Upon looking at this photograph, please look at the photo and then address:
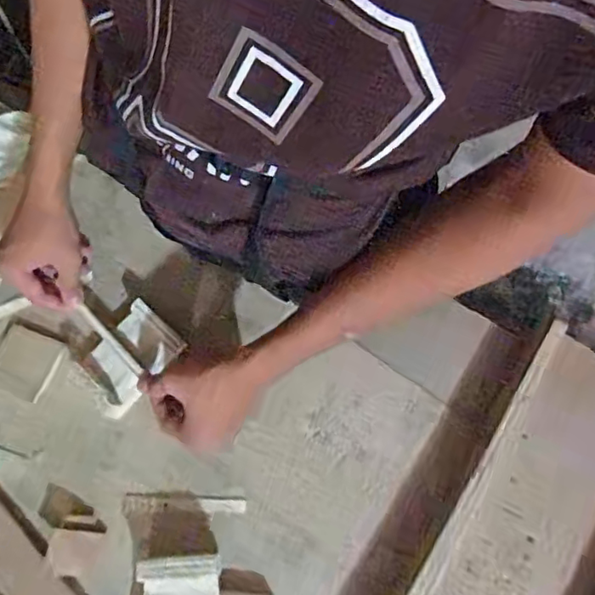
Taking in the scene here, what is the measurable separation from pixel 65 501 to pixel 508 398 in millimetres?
444

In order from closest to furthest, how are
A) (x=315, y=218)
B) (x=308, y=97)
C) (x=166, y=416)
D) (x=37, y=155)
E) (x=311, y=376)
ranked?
(x=308, y=97)
(x=315, y=218)
(x=37, y=155)
(x=166, y=416)
(x=311, y=376)

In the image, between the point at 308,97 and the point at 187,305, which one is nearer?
the point at 308,97

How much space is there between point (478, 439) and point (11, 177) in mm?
590

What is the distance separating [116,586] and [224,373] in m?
0.250

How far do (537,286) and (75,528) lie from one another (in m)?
0.523

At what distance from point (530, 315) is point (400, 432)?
6.99 inches

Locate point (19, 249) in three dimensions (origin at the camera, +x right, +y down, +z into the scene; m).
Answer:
(-0.265, -0.048, 0.505)

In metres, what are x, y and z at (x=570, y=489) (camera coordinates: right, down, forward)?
(0.253, 0.174, 0.585)

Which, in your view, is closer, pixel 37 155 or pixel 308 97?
pixel 308 97

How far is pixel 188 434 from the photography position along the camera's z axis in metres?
0.521

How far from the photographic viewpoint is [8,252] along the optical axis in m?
0.512

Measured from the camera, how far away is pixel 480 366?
0.611m

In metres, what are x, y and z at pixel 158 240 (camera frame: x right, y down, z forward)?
(-0.170, -0.072, 0.657)

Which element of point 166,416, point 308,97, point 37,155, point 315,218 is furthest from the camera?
point 166,416

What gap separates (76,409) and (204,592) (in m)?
0.212

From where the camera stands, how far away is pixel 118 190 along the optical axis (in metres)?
0.642

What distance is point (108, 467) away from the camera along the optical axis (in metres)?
0.578

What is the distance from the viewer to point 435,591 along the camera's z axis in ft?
1.796

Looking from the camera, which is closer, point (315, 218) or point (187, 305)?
point (315, 218)

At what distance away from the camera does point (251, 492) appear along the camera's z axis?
587mm

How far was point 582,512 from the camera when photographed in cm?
57.9

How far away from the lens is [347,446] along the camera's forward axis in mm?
599
